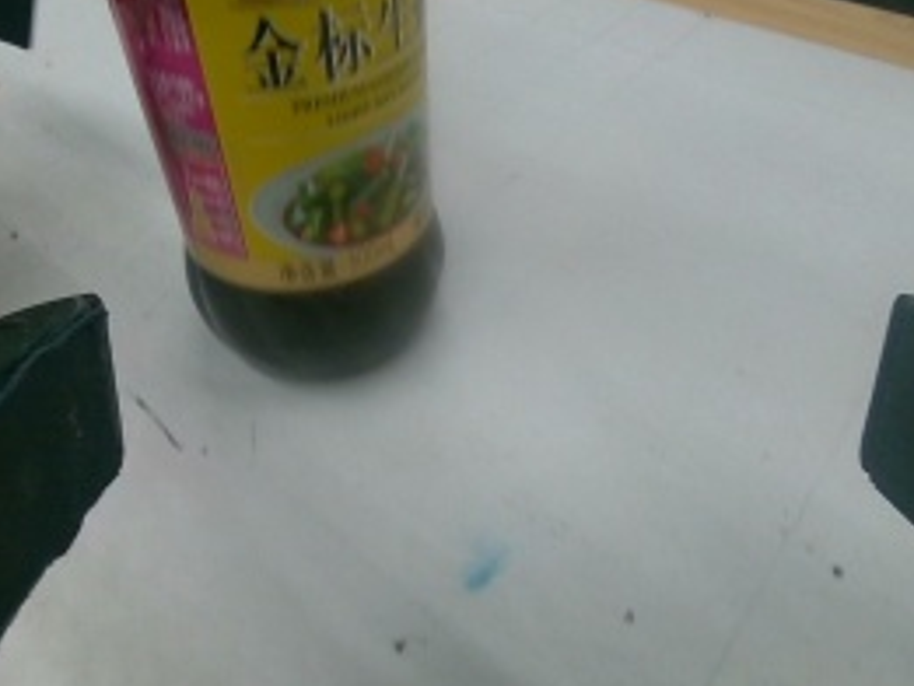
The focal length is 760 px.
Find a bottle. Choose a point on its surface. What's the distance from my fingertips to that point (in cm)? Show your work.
Where the fingertips would meet: at (486, 341), depth ≈ 11.2 cm
Bottle: at (295, 141), depth ≈ 14.5 cm
Ahead = object depth - fingertip depth = 14.5 - 11.2 = 3.3 cm
Right of the fingertips ≈ -3.3 cm
Down from the fingertips ≈ -3.6 cm
Distance = √(ahead² + right² + down²) = √(3.3² + (-3.3)² + (-3.6)²) = 5.9 cm
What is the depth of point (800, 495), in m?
0.167
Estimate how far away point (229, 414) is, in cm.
18.7
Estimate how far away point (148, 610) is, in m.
0.153
